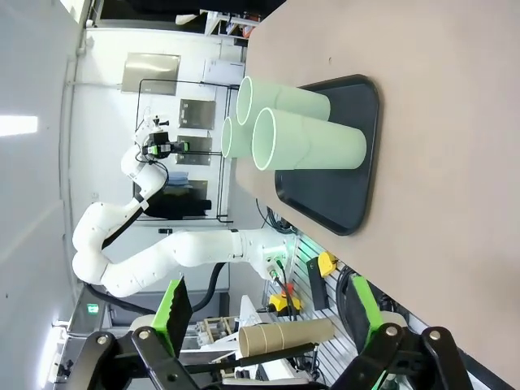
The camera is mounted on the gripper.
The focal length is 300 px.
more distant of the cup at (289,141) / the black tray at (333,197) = black tray
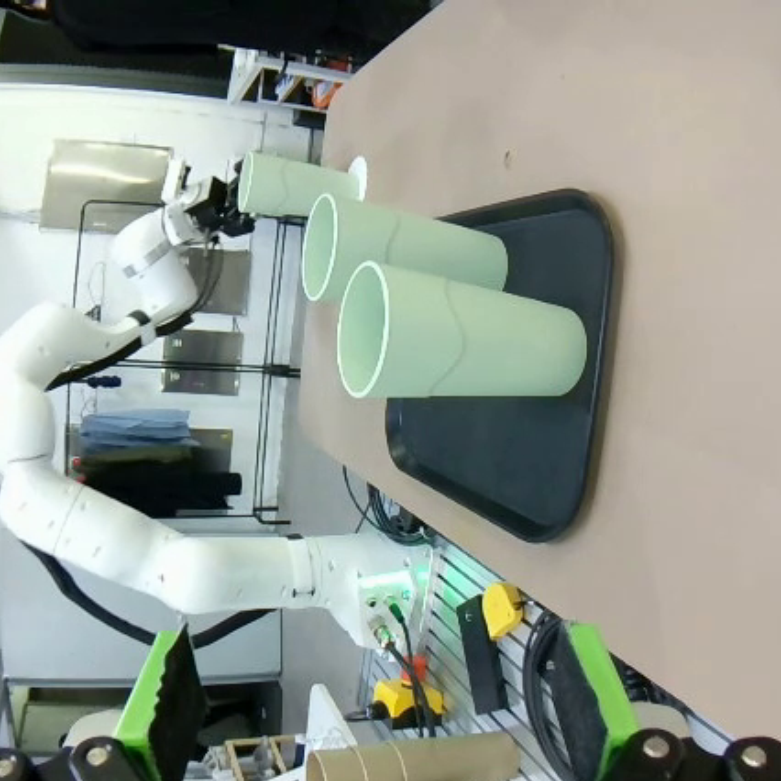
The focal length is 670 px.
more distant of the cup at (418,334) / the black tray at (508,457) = black tray
